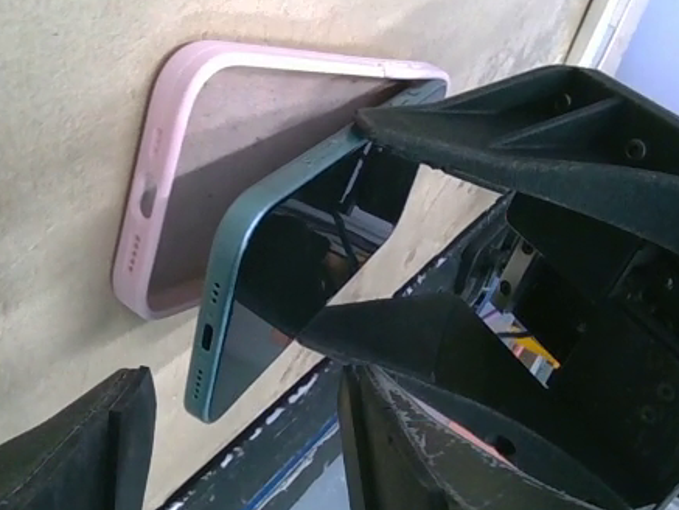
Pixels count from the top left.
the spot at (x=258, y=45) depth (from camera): 172 millimetres
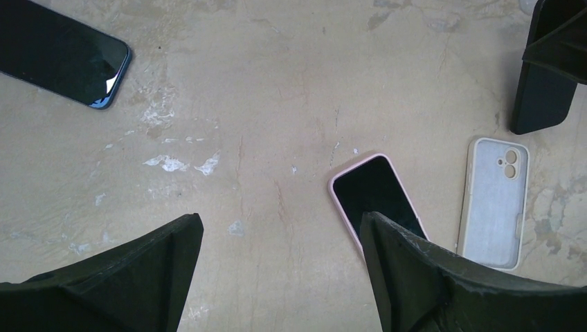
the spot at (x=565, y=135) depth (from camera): 375 millimetres
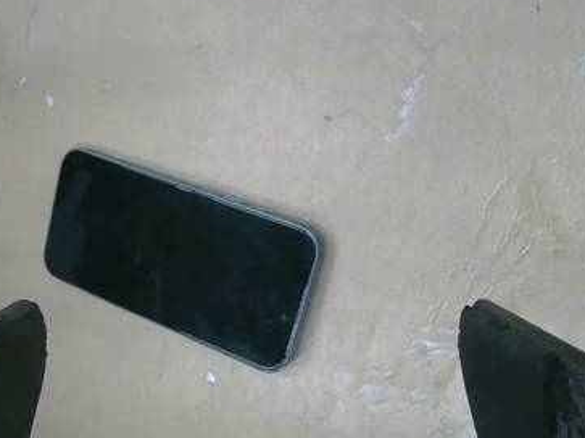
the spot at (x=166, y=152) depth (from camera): 338 millimetres
